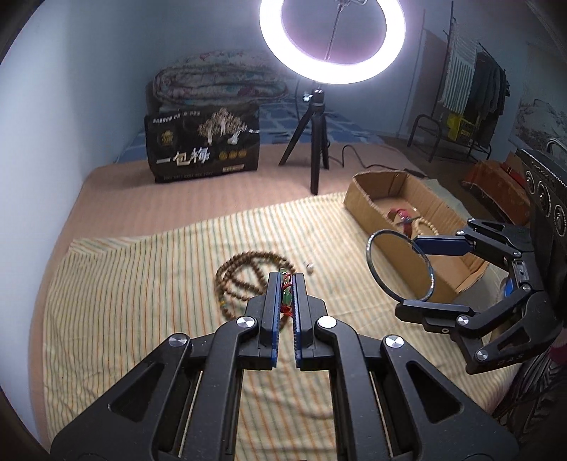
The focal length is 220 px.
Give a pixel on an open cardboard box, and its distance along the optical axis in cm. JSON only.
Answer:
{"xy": [376, 184], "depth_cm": 39.4}

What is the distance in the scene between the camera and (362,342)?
72 millimetres

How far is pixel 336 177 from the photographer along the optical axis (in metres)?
0.484

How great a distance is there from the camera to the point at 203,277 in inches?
10.14

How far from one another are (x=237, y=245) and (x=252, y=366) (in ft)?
0.802

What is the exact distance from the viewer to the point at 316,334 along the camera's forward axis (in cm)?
7.7

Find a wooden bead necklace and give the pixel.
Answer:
(241, 270)

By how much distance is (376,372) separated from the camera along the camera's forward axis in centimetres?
6.2

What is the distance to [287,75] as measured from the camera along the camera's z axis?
0.943 m

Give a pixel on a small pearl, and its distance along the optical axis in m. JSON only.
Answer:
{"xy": [310, 266], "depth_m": 0.280}

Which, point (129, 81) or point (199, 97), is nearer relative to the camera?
point (129, 81)

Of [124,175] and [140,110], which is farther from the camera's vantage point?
[140,110]

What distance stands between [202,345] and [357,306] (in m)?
0.222

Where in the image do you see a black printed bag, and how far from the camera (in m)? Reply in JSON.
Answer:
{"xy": [204, 149], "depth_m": 0.400}

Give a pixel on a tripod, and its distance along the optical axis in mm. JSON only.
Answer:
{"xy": [317, 142], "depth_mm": 398}

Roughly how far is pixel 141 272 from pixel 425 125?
2.481 m

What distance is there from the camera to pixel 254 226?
1.099ft

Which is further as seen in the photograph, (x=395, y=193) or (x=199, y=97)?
(x=199, y=97)

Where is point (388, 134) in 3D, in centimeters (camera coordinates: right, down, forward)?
(107.0, -92.0, 193.5)

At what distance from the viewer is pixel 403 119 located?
1.832 m

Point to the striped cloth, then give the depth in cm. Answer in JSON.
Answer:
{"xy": [142, 284], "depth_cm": 23.2}

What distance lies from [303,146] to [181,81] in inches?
29.20

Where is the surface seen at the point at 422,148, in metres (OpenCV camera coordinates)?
(1.365, -0.742, 1.751)
